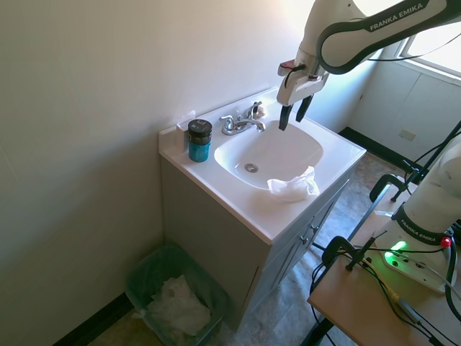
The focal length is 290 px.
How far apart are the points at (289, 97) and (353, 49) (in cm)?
19.5
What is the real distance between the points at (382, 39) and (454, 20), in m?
0.110
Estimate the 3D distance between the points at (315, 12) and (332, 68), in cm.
15.4
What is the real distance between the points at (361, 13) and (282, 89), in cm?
22.6
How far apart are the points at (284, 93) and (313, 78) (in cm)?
9.3
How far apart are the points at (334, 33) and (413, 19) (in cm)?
13.1
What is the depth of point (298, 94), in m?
0.749
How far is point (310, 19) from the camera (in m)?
0.659
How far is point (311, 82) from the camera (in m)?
0.771
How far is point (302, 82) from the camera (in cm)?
72.5
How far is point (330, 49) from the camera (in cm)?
57.5
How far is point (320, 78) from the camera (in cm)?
79.8
